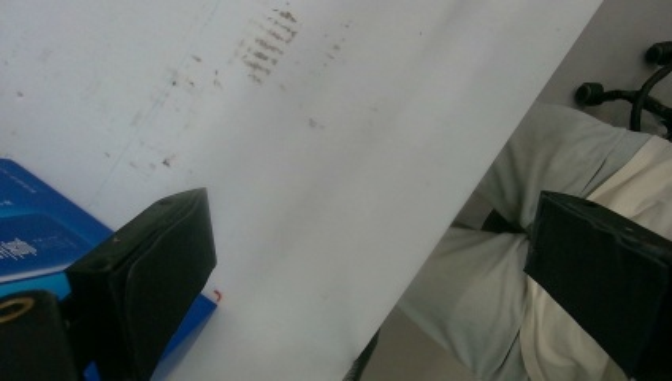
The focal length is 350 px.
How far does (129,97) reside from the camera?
1.071ft

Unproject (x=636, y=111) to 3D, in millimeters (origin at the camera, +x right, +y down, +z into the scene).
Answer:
(813, -214, 926)

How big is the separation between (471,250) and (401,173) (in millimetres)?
223

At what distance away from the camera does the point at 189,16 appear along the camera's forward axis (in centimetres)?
32.4

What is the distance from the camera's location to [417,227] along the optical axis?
32.7 centimetres

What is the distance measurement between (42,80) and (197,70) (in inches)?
5.91

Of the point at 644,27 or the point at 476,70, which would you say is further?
the point at 644,27

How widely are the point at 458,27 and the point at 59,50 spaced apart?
381mm

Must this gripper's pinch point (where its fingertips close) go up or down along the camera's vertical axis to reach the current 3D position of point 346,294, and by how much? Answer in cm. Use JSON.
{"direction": "down", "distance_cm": 9.1}

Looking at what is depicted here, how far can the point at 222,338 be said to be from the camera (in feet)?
1.087

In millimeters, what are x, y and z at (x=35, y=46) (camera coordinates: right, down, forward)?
(-287, -137, 326)

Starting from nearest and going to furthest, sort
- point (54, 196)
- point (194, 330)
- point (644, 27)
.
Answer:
point (194, 330)
point (54, 196)
point (644, 27)

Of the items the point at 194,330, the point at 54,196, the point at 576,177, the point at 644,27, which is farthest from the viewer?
the point at 644,27

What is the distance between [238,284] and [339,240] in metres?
0.106

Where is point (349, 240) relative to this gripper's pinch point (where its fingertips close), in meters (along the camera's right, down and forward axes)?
(0.003, 0.040, 0.214)

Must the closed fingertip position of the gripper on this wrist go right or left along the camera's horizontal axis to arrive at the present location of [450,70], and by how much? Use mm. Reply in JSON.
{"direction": "right", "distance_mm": 98}

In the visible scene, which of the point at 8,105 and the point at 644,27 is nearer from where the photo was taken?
the point at 8,105

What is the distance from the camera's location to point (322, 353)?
0.331m

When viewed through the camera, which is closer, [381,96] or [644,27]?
[381,96]

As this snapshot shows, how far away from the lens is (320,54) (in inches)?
12.77

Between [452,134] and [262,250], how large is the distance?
0.211 meters

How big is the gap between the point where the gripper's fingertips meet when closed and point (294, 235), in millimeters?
223

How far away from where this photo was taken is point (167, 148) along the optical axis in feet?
1.073

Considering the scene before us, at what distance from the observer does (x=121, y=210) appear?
1.079ft

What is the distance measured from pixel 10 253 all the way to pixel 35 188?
11.3 cm

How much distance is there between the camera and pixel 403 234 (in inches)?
12.89

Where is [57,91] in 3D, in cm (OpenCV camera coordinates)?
(-26.7, -9.5, 32.7)
